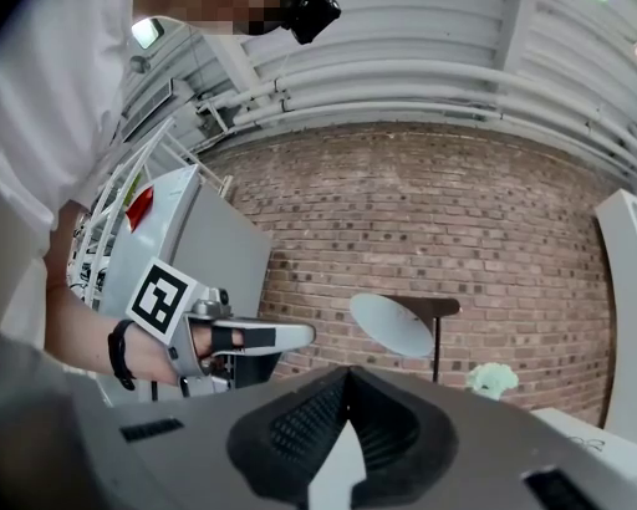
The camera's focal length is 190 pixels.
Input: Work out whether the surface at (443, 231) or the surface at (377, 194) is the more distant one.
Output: the surface at (377, 194)
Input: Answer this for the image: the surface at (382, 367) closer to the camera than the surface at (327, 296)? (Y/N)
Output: Y
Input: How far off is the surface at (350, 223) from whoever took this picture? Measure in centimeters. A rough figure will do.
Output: 99 cm
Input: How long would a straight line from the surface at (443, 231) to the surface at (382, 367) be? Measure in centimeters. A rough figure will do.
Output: 72 cm
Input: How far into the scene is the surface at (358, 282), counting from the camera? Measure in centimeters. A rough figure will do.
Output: 87 cm
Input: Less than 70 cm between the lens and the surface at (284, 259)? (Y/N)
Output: N
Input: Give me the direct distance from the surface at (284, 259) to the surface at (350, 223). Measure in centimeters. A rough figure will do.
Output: 41 cm
